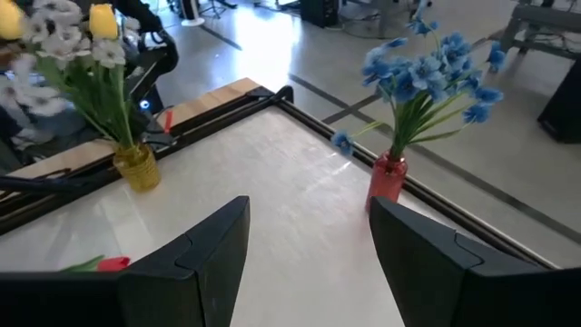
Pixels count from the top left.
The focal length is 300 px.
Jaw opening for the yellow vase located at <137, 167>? It's about 6.5 cm across.
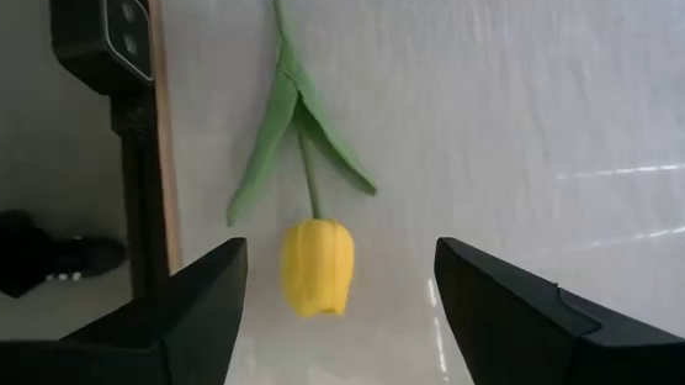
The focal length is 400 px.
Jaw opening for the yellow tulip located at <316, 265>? It's about 3.3 cm across.
